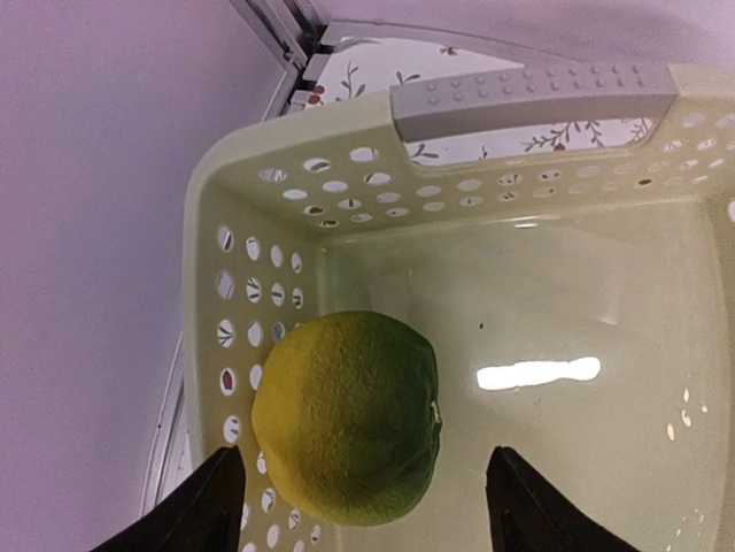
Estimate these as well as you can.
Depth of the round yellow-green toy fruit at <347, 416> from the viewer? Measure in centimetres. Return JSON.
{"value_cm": 10.1}
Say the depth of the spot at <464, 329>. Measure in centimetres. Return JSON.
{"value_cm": 15.8}
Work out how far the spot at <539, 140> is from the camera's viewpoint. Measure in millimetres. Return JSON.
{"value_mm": 166}
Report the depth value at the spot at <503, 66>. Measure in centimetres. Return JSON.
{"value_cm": 17.8}
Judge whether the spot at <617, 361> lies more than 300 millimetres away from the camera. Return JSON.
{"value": false}
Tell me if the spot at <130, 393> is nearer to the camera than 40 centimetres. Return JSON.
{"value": true}
